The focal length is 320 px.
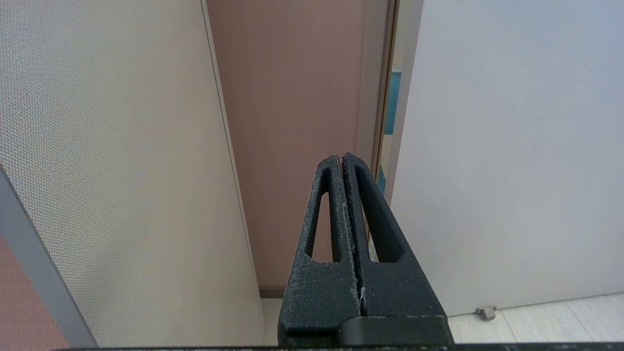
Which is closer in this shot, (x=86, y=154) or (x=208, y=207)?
(x=86, y=154)

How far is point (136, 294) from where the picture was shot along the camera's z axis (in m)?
0.280

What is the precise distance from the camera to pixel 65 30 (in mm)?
208

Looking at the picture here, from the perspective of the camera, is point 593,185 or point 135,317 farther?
point 593,185

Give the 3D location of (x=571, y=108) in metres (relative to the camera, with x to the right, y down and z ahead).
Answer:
(0.404, -0.113, 0.486)

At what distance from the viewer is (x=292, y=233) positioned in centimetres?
78.3

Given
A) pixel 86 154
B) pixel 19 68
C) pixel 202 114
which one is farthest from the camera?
pixel 202 114

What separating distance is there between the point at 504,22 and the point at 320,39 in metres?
0.269

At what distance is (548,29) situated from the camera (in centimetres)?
42.2

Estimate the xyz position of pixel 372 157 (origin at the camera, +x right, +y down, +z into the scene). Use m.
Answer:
(0.125, -0.048, 0.648)

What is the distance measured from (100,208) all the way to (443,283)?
70.4 cm

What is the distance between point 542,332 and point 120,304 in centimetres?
91.1

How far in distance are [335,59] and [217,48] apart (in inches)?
7.98

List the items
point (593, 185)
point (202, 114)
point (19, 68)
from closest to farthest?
1. point (19, 68)
2. point (202, 114)
3. point (593, 185)

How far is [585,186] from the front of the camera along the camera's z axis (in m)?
0.575

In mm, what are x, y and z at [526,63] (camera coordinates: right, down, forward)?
(307, -168, 447)

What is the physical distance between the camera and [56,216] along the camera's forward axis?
19.9 centimetres

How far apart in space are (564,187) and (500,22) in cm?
34.6

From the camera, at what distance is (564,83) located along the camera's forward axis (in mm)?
464

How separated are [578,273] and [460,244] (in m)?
0.327

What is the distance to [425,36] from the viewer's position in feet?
1.397

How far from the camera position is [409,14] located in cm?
44.5

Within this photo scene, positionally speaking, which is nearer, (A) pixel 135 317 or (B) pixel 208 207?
(A) pixel 135 317
